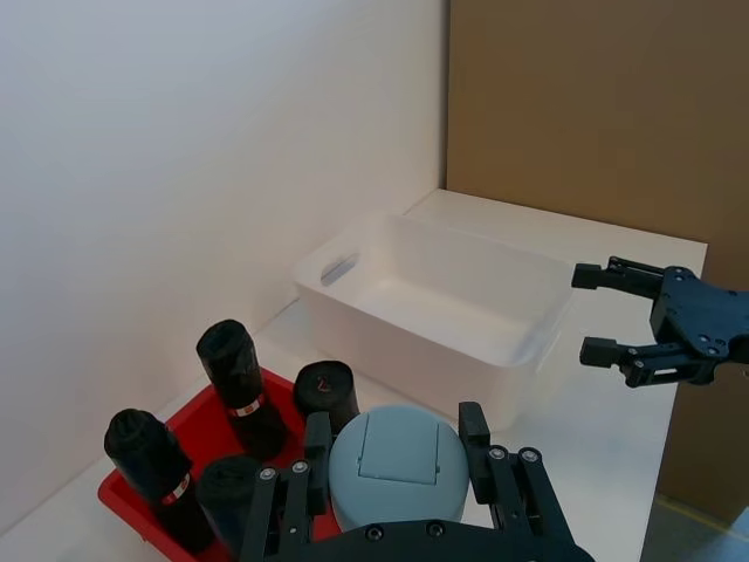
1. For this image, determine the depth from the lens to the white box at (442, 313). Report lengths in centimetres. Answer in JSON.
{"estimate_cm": 64.2}
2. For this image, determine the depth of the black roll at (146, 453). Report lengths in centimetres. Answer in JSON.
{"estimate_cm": 32.3}
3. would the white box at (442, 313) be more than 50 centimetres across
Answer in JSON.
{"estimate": false}
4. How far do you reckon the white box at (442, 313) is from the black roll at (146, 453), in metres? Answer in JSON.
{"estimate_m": 0.414}
